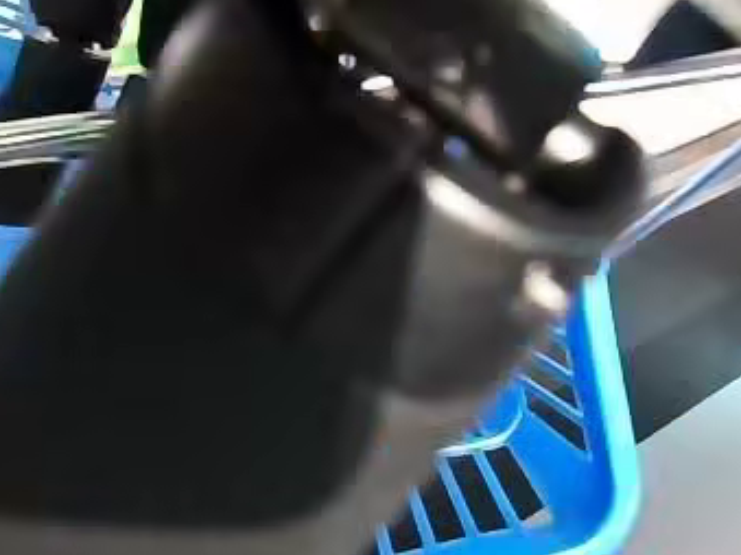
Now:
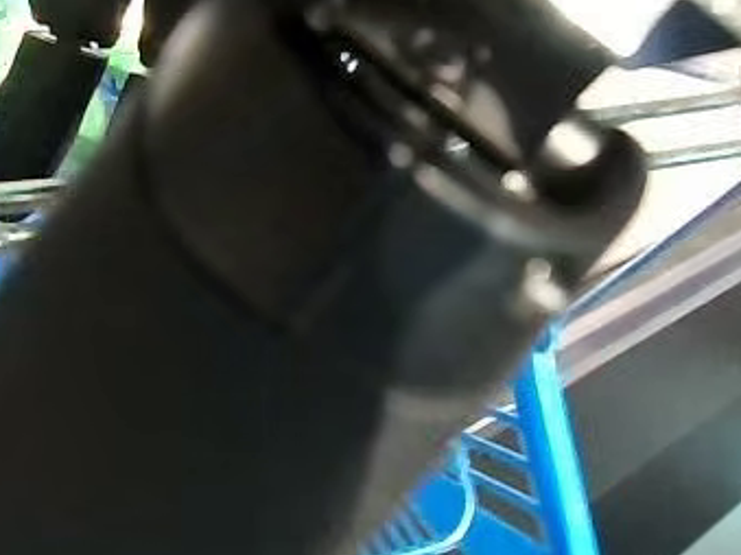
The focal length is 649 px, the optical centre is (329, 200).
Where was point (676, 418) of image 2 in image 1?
[644, 321]
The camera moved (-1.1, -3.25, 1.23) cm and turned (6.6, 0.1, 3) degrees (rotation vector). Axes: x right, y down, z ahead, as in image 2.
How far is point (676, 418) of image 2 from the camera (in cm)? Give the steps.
Same point in image 1: (644, 321)
Lens distortion: small
Corrected for the turn = (644, 321) rotated by (-6.6, -0.1, -3) degrees = (659, 383)
Parallax in y = 383 - 418 = -35 px
Pixels from centre = 383 - 200 = 183 px
Depth = (focal length × move down - pixels from centre × move ahead) / parallax = (649 × (-3.25) - 183 × 1.23) / (-35) = (-2109.25 - 225.09) / (-35) = -2334.34 / (-35) = 66.7 cm
